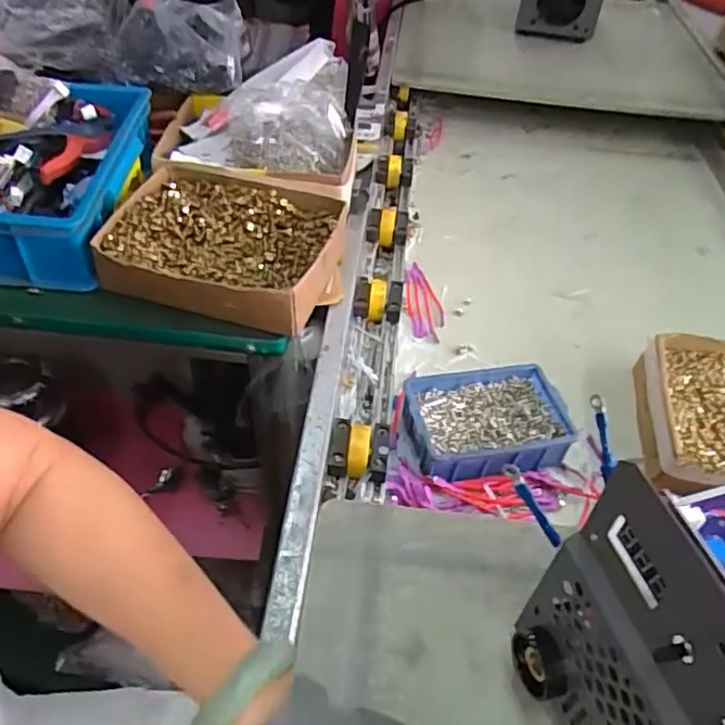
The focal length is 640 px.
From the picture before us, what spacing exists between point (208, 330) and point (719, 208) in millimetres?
790

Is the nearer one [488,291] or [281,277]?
[281,277]

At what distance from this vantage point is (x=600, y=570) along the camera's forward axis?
12.58 inches

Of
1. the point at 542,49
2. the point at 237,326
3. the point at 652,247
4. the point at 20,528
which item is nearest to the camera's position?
the point at 20,528

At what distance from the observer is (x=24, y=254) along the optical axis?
60.5 centimetres

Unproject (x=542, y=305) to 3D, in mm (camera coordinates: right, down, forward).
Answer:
(222, -70, 792)

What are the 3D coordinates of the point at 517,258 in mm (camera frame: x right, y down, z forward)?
(206, -138, 853)

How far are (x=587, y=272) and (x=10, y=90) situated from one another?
2.408ft

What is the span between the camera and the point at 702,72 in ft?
3.604

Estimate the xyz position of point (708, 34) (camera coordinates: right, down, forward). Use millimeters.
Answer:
(740, -702, 1371)

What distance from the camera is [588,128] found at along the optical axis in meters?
1.095

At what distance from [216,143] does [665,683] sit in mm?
714

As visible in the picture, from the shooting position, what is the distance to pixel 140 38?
86.2cm

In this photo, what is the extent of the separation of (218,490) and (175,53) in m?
0.587

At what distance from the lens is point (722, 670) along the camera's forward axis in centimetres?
25.3

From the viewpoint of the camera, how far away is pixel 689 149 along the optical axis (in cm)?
106.7

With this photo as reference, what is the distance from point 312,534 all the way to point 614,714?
222 mm

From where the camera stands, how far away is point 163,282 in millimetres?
590

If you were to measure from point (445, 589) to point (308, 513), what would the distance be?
112 millimetres

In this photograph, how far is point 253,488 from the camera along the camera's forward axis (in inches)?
36.34

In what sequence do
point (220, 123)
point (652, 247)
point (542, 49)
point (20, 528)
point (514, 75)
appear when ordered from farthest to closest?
point (542, 49)
point (514, 75)
point (652, 247)
point (220, 123)
point (20, 528)

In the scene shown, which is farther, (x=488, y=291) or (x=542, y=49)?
(x=542, y=49)

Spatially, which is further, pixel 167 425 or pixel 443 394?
pixel 167 425
